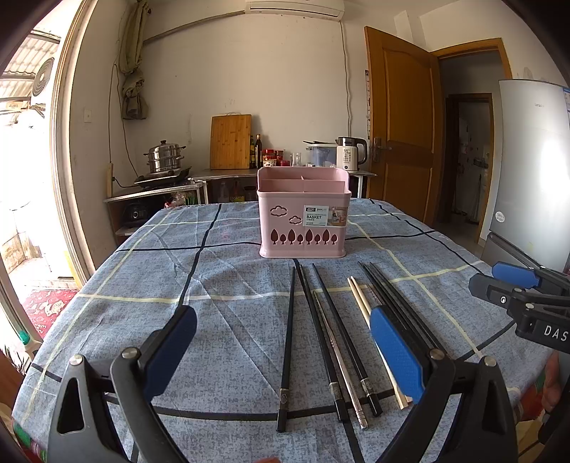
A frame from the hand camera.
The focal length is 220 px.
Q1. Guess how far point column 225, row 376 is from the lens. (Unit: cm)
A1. 16 centimetres

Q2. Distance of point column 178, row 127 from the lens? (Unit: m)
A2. 1.41 metres

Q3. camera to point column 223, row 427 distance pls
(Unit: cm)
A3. 11 centimetres

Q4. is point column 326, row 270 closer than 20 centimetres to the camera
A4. No

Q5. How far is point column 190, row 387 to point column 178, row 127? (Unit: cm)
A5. 179 centimetres

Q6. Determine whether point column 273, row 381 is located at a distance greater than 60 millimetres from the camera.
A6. Yes

